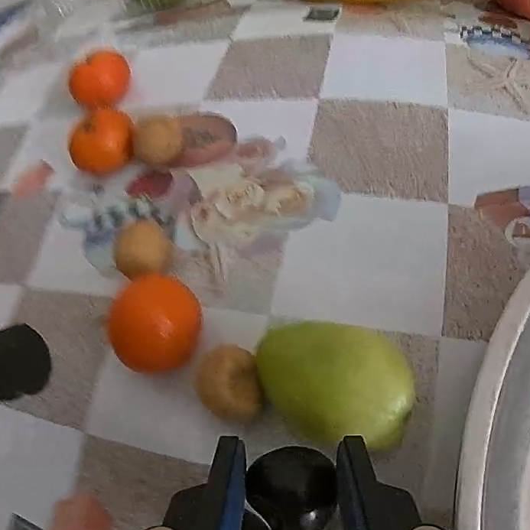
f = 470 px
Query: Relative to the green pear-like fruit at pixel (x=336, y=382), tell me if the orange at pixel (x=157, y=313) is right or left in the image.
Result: left
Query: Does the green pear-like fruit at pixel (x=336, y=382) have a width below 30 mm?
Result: no
